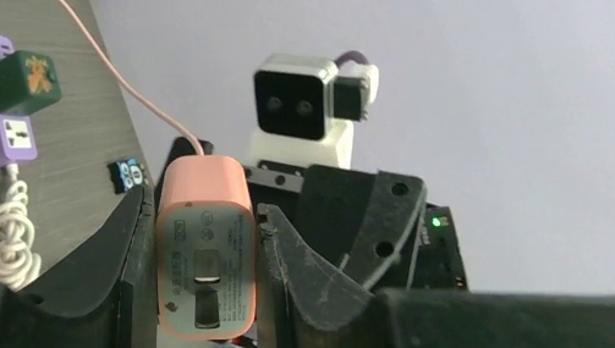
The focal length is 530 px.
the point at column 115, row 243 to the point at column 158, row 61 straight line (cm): 83.6
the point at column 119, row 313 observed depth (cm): 8.2
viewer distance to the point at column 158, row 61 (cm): 87.9
